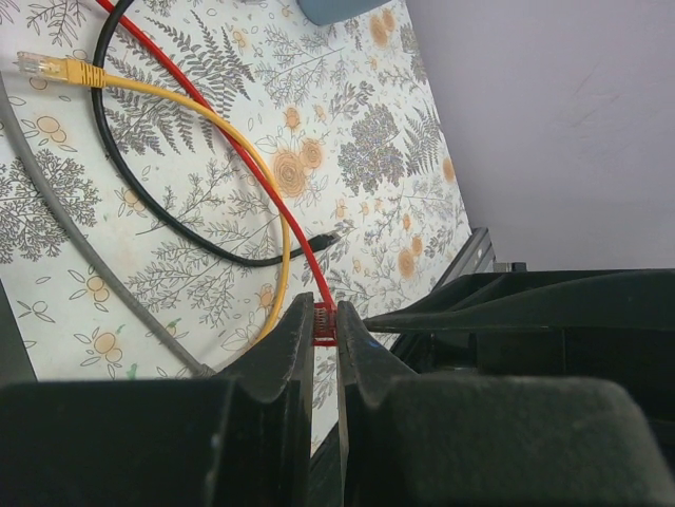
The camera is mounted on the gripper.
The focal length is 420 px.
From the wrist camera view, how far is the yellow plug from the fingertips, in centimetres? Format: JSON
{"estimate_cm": 22.5}
